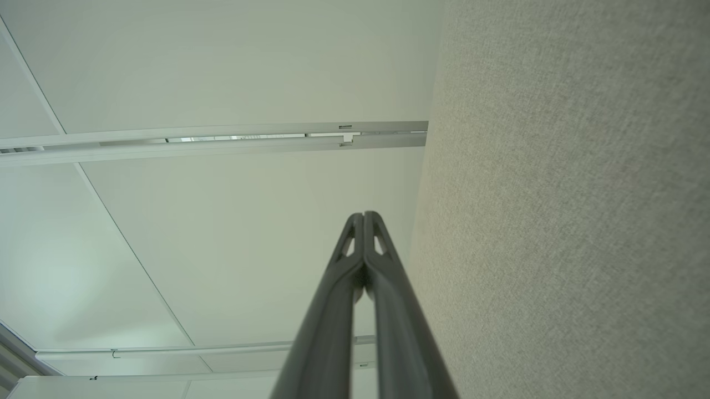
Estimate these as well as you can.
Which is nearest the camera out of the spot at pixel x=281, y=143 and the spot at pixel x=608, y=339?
The spot at pixel x=608, y=339, I think.
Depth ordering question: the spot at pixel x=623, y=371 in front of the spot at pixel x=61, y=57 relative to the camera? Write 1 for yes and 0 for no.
1
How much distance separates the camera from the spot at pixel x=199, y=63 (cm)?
It's 64.9 cm away.
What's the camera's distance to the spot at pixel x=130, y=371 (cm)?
Its depth is about 129.3 cm.
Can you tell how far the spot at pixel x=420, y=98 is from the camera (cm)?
Roughly 71.9 cm from the viewpoint.
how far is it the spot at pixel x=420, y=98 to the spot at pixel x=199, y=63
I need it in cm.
That's roughly 55.3 cm.
